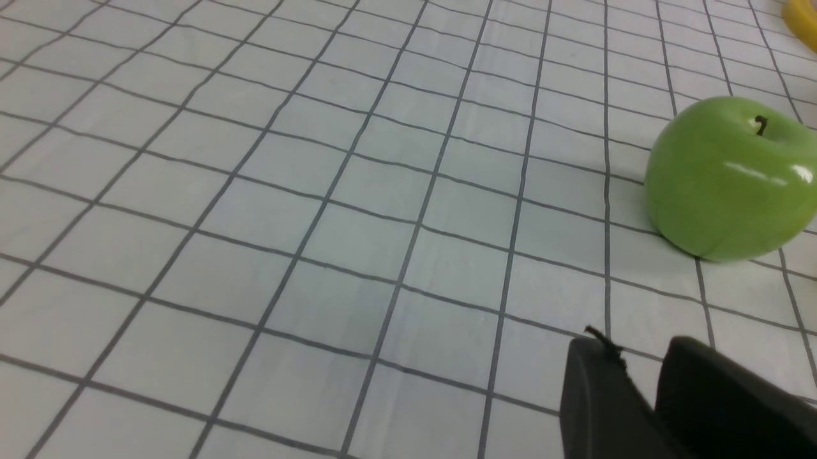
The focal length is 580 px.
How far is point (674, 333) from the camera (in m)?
0.262
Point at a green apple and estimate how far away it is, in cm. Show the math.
Location: (730, 187)
Edges: (730, 97), (730, 260)
Span in pixels = 260 - 97 = 163 px
Physical span ≈ 8.0 cm
Depth = focal length · physical span / span in pixels = 580 · 8.0 / 163 = 28.5 cm
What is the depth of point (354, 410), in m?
0.211
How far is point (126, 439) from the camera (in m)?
0.192
